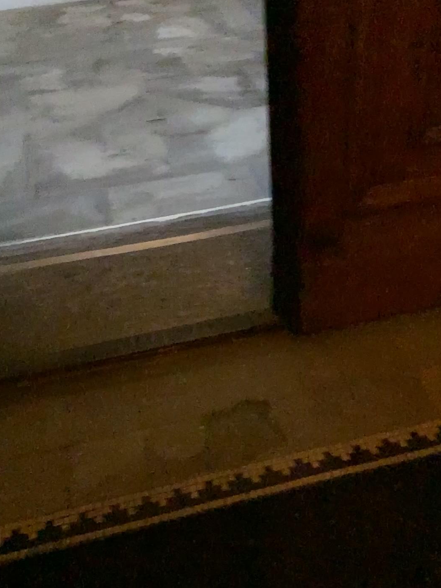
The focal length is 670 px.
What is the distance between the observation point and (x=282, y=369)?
2.02 m

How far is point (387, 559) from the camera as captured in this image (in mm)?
1517

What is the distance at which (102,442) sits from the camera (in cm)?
185

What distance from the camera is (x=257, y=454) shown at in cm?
178

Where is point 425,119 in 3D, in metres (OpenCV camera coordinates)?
(0.55, -0.47, 1.77)

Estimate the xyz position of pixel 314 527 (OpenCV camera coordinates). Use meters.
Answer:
(0.22, 0.55, 1.60)

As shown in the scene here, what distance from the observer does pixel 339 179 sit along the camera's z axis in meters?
1.81

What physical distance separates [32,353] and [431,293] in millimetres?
1271

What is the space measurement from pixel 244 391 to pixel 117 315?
0.54 metres

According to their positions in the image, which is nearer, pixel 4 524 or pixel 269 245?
pixel 4 524

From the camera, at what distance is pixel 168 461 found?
5.86 ft

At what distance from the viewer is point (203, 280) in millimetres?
2367

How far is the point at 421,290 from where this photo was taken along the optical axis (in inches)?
82.7

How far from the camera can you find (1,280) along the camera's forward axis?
2.49 meters

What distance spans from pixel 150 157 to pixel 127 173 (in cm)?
28

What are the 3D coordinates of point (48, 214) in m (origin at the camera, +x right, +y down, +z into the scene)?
(-1.10, -0.51, 4.34)

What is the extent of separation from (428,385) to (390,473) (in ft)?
1.11

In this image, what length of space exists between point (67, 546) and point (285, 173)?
1094 mm

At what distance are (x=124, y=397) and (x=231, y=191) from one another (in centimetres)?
259

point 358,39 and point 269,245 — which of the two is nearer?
point 358,39
